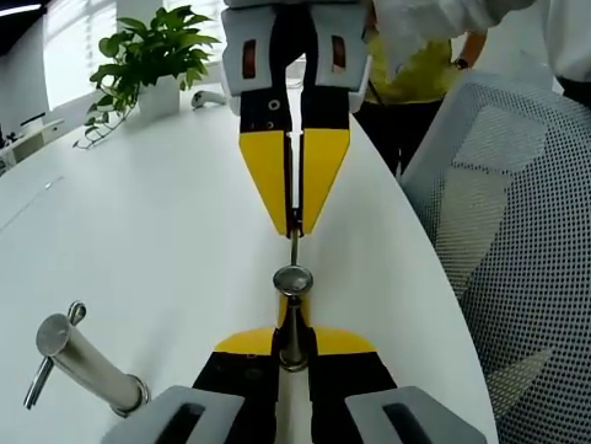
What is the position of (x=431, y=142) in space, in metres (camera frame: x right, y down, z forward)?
(0.151, -0.087, 0.248)

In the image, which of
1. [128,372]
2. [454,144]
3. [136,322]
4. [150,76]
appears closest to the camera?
[128,372]

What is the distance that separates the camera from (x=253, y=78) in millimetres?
111

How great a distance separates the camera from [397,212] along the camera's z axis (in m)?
0.229

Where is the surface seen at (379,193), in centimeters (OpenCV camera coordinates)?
(8.7, -2.9, 25.9)

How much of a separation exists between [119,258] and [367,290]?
193 mm

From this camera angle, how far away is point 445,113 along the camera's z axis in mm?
229

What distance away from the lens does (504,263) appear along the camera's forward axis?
0.491 ft

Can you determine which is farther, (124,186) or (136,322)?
(124,186)

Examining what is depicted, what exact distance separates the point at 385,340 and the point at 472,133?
207 millimetres

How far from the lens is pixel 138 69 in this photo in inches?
20.56

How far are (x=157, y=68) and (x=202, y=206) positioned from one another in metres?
0.588

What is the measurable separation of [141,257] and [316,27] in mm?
201

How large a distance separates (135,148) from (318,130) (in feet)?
1.532

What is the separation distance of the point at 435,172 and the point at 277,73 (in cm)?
20.3

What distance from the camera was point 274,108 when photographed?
0.360 feet

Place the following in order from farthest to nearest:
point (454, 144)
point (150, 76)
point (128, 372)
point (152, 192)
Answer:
point (150, 76)
point (152, 192)
point (454, 144)
point (128, 372)

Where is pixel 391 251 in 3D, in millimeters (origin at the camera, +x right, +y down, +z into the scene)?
(72, 23, 186)

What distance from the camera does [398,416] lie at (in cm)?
5.3

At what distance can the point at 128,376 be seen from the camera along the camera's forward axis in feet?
0.298

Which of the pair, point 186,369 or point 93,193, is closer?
point 186,369

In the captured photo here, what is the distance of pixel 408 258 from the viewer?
0.178 metres

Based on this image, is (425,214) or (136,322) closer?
(136,322)
